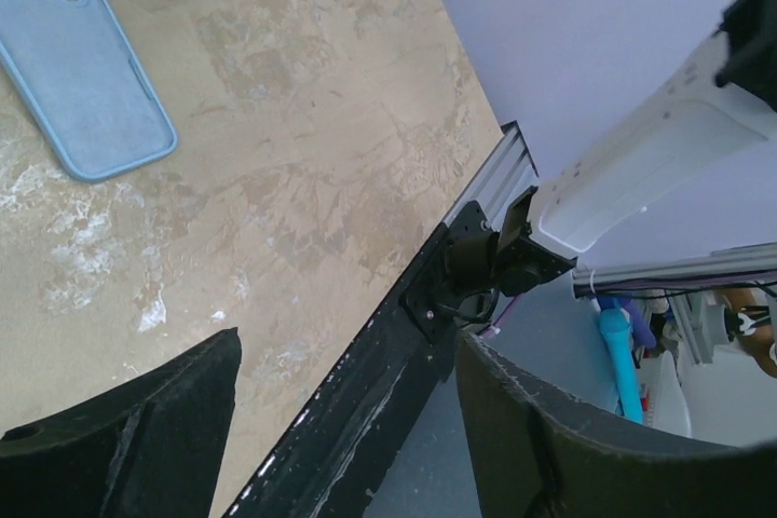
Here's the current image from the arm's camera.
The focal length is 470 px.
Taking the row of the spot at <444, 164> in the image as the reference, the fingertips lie below it.
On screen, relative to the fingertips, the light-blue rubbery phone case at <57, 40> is higher.
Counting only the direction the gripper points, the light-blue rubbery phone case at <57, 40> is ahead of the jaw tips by 21.7 centimetres.
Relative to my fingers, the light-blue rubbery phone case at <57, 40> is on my left.
